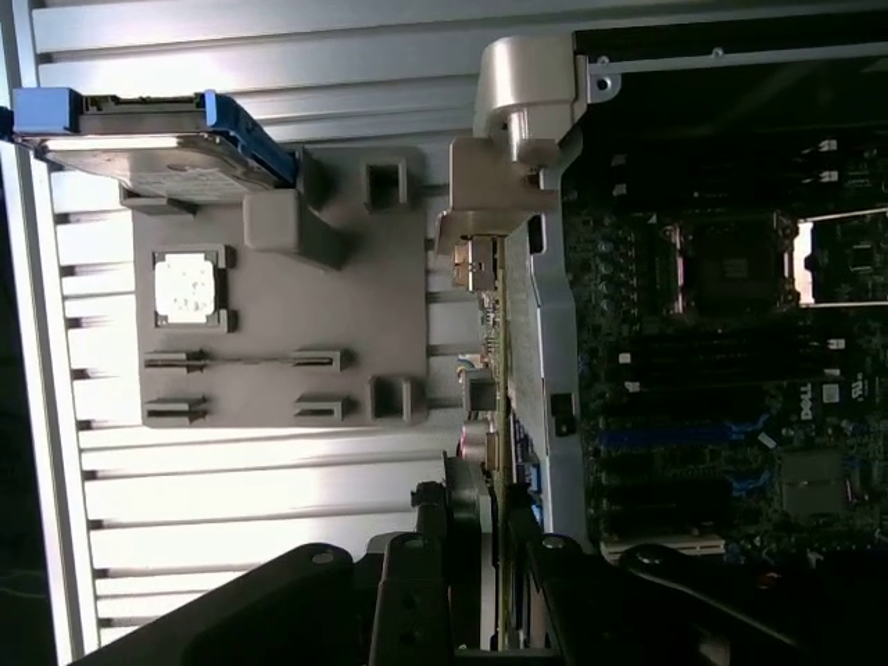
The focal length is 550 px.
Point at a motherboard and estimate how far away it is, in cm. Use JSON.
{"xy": [726, 257], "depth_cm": 38.5}
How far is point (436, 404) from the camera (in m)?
0.414
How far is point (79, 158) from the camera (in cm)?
27.8
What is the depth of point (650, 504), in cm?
39.8
